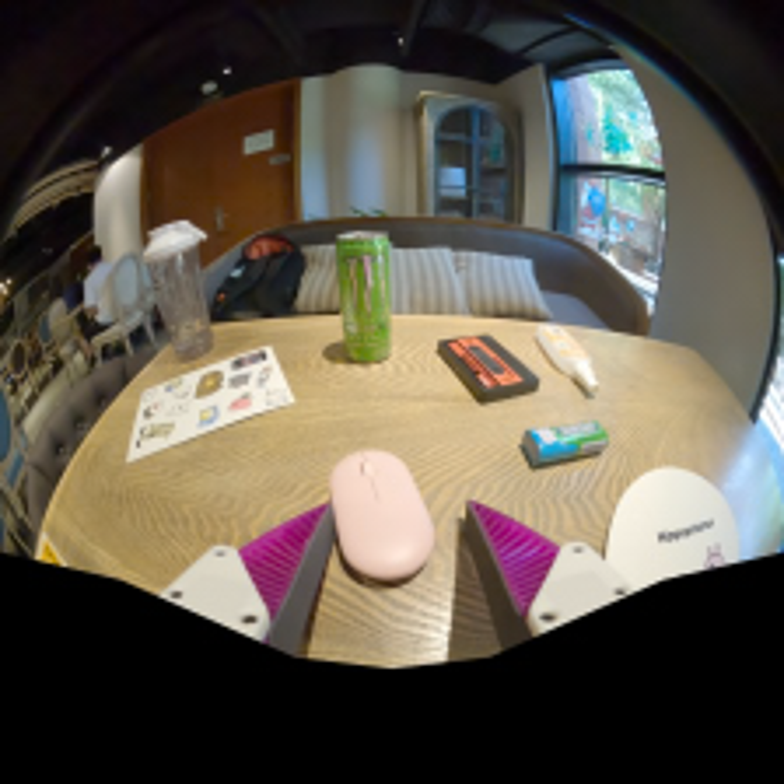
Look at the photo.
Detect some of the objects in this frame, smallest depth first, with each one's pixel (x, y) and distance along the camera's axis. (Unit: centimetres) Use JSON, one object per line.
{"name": "blue green gum pack", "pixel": [540, 446], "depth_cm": 22.2}
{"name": "green drink can", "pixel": [362, 257], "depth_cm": 29.1}
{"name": "clear plastic cup", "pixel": [173, 250], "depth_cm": 29.4}
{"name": "sticker sheet", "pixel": [197, 404], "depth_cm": 30.8}
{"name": "black and red cassette", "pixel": [488, 372], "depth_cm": 31.9}
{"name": "white glue bottle", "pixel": [561, 348], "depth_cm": 35.5}
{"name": "striped pillow", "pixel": [495, 285], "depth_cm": 103.5}
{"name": "striped pillow", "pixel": [425, 281], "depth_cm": 105.2}
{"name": "striped pillow", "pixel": [320, 288], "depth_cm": 113.9}
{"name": "black backpack", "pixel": [267, 274], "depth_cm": 114.0}
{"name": "grey sofa", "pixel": [575, 281], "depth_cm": 117.1}

